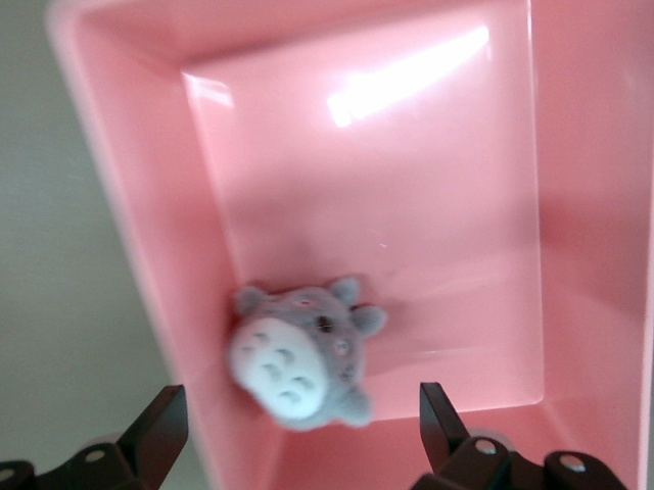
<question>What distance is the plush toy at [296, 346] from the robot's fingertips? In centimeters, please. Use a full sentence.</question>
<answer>The plush toy at [296, 346] sits 8.2 centimeters from the gripper's fingertips.</answer>
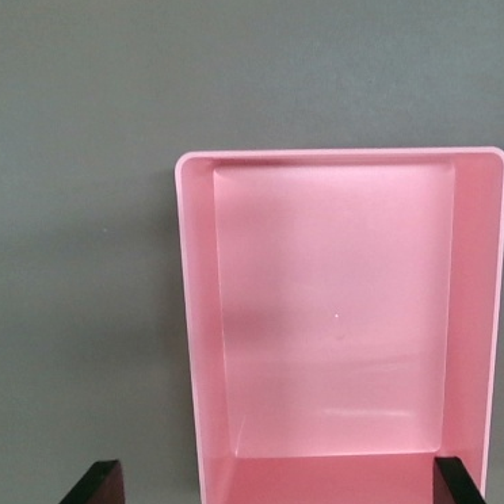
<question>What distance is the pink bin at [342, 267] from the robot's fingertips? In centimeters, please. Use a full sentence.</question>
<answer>The pink bin at [342, 267] sits 33.5 centimeters from the gripper's fingertips.</answer>
